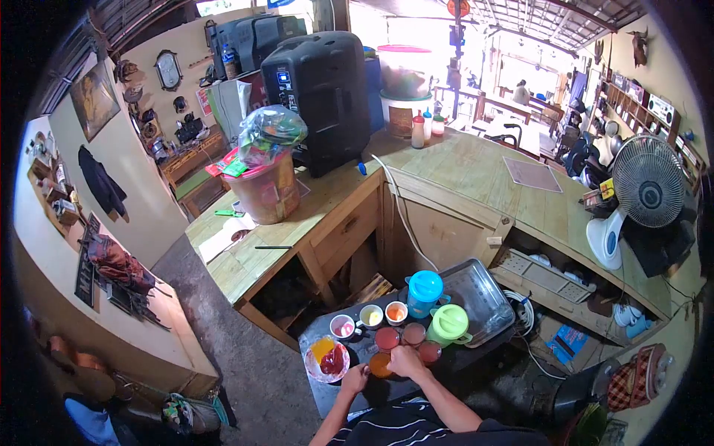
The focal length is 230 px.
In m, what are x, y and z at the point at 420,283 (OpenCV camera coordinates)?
(0.166, 0.184, 0.681)

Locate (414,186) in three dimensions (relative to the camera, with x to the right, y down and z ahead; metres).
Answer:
(0.191, -0.151, 0.890)

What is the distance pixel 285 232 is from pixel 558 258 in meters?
1.320

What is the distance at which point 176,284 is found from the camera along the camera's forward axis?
5.136ft

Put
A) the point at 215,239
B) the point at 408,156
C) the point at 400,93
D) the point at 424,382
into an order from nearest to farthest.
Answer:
the point at 424,382
the point at 215,239
the point at 400,93
the point at 408,156

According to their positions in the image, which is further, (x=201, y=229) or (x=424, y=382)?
(x=201, y=229)

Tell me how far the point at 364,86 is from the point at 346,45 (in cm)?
18.7

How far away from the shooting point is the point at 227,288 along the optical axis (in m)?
0.577

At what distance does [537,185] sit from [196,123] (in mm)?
3706

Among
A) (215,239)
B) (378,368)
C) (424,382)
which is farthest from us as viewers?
(215,239)

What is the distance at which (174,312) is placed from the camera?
3.856ft

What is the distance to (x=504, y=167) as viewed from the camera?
883 mm

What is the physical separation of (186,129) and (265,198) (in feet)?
9.860

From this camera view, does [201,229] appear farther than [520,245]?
No

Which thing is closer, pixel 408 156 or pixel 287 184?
pixel 287 184

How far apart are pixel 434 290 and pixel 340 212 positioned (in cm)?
42.0

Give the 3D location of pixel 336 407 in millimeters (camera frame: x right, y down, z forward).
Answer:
(-79, 477, 450)

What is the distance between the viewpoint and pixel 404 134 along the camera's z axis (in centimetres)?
99.2

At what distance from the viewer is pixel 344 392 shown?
19.53 inches

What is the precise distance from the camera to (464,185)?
82.3cm

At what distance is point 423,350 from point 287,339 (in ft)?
1.705

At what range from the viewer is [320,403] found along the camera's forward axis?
581 mm

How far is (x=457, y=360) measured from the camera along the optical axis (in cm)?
67.2
